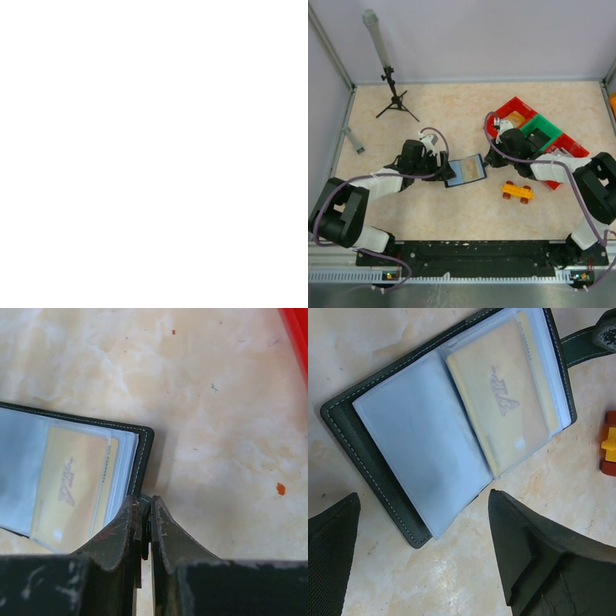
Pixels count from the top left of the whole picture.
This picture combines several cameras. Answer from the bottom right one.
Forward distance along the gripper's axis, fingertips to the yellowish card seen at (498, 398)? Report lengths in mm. 62 millimetres
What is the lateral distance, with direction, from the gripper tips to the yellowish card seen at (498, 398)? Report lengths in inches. 2 inches right
